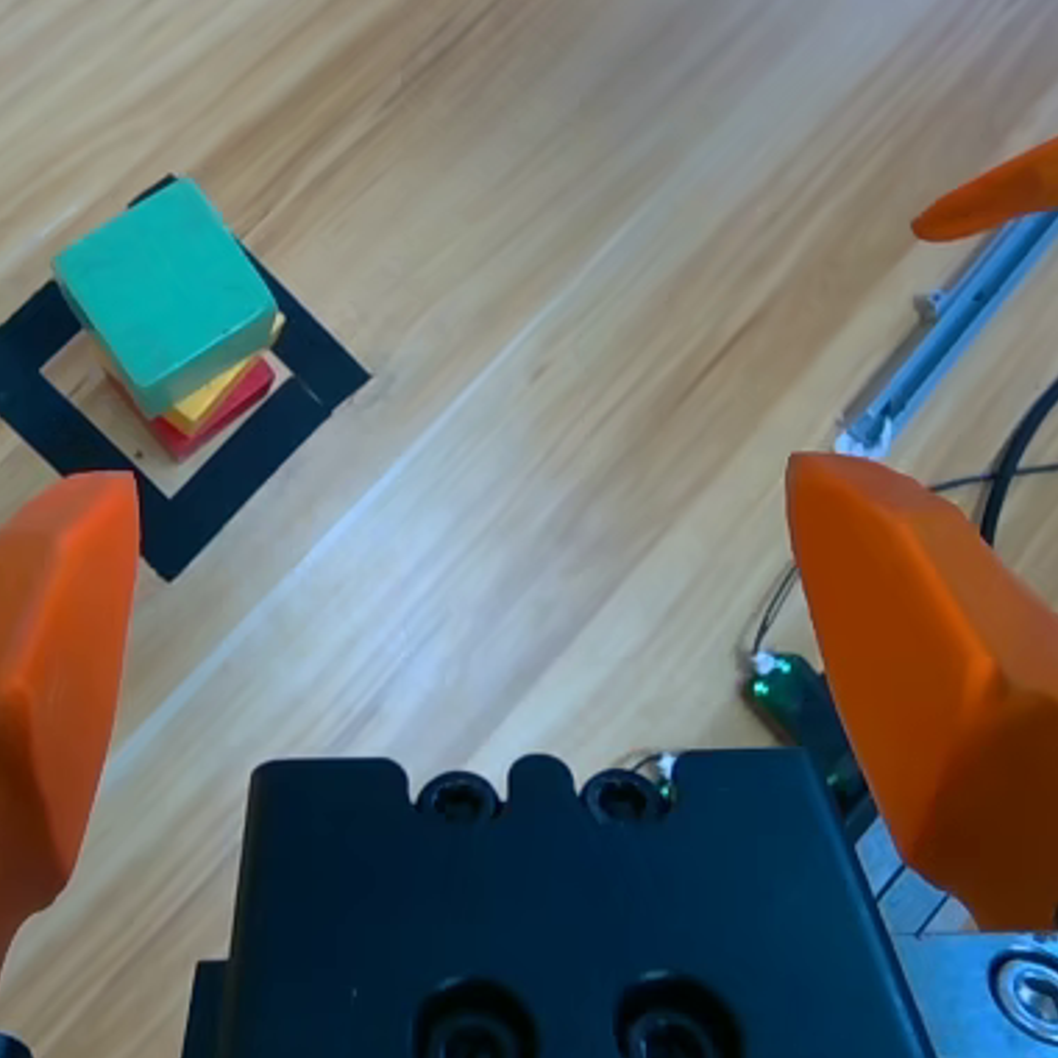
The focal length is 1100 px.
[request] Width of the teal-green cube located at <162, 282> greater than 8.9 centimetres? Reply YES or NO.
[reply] NO.
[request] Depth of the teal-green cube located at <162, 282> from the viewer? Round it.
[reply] 11 inches.
